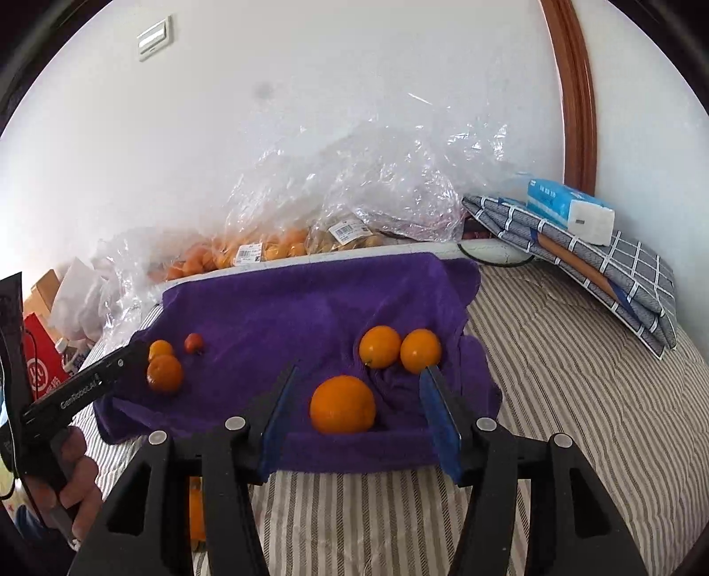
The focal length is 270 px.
1. Give a pixel on the tissue pack, and its distance along the optical axis in m. If something is missing from the image, reply "unknown".
(x=570, y=211), 0.259 m
2. depth check: the orange at pixel (x=343, y=403) beyond the spot at (x=576, y=341)? (yes/no)
If something is missing from the image, reply "unknown".
no
3. Point to any towel, then give the depth in m. If something is missing from the image, reply "unknown".
(x=288, y=310), 0.293 m
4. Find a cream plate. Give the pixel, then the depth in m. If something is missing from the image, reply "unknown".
unknown
